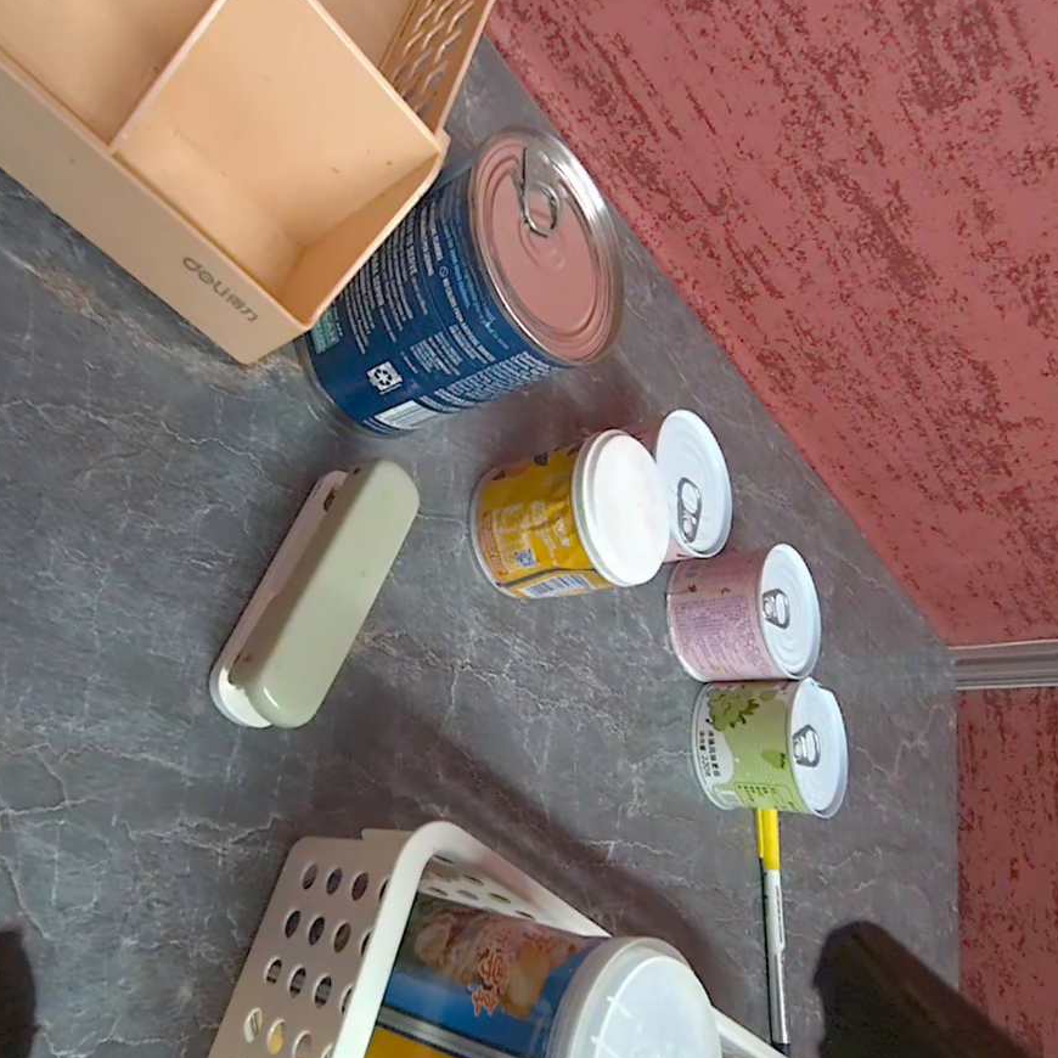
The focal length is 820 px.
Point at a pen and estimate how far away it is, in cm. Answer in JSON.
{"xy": [769, 866], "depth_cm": 53.2}
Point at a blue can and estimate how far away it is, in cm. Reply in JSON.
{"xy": [477, 304], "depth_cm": 28.2}
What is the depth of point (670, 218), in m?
0.591
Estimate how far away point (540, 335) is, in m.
0.291
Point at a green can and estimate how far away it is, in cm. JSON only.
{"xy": [769, 730], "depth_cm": 47.6}
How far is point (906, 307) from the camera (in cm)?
59.0
